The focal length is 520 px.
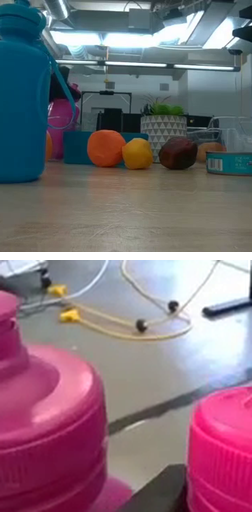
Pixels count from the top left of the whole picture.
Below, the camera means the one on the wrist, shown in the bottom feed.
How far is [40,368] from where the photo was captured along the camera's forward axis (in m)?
0.117

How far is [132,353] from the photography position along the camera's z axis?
2.516 m

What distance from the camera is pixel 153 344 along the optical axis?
2599 millimetres

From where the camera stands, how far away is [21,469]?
10.3cm

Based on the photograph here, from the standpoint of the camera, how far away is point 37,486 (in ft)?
0.346

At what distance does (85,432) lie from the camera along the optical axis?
4.34 inches

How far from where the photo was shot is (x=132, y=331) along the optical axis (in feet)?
9.031

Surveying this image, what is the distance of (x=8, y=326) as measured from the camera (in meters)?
0.109

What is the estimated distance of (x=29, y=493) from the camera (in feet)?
0.347

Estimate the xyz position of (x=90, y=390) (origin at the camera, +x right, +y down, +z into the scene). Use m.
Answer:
(-0.007, 0.001, 0.116)
